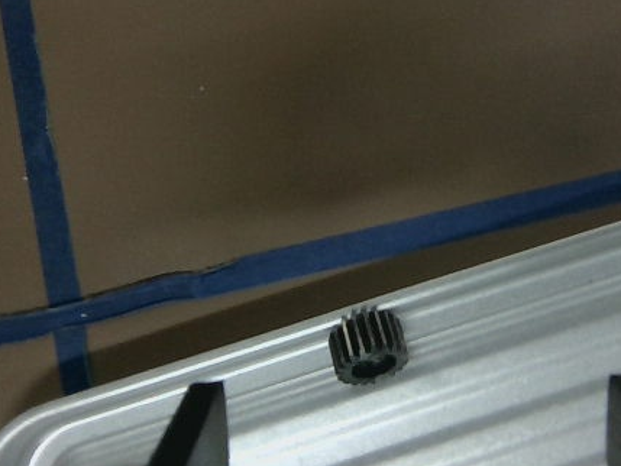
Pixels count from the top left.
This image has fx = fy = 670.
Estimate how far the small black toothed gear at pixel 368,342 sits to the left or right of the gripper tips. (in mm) left 10 mm
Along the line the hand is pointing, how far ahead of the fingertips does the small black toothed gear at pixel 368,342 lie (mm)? 29 mm
